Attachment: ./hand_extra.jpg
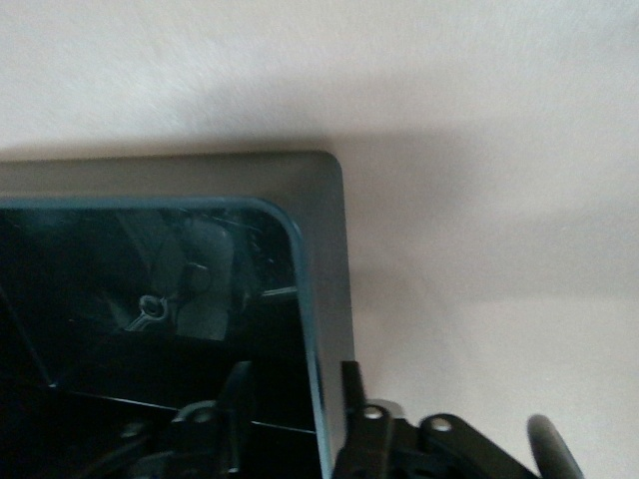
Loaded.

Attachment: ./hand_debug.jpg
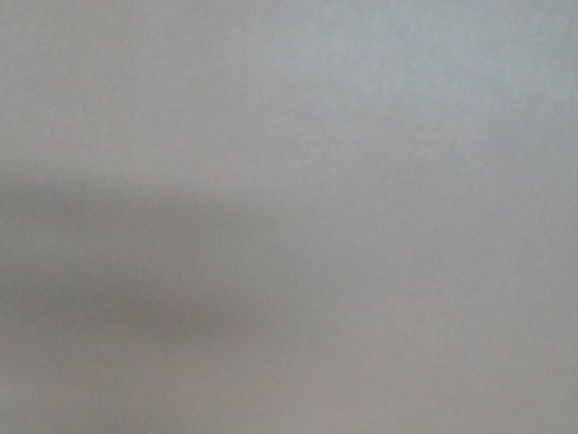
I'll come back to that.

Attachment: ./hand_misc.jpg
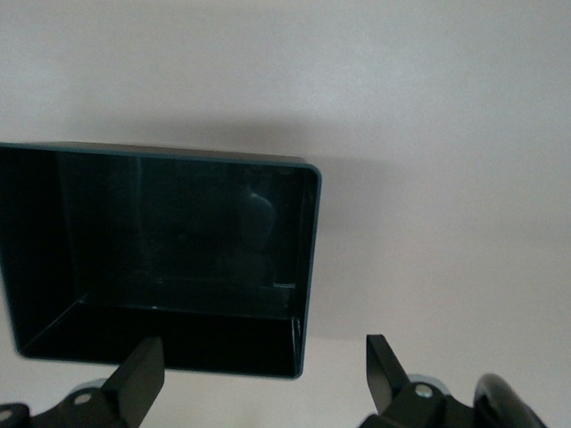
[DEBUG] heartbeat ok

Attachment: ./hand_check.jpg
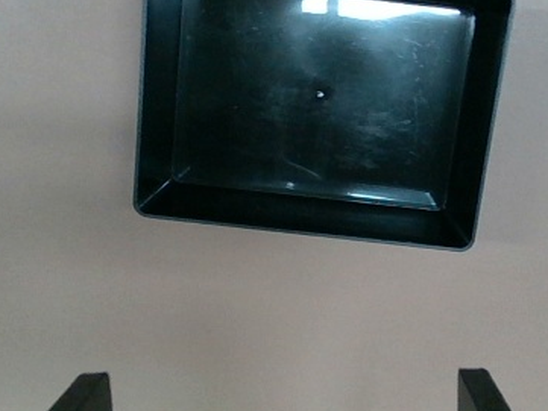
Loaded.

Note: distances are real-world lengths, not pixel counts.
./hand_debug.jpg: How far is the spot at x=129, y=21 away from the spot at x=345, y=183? approx. 23 centimetres
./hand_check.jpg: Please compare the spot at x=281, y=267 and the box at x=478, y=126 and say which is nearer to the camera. the box at x=478, y=126
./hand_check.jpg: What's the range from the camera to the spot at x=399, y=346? approx. 69 centimetres
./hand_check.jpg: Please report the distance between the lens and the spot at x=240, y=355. approx. 71 centimetres
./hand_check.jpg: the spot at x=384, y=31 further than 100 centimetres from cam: no
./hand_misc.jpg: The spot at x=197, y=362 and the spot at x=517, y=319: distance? approx. 42 centimetres
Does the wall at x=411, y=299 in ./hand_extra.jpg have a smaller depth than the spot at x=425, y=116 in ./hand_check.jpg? yes
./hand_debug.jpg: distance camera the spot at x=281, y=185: approx. 61 centimetres
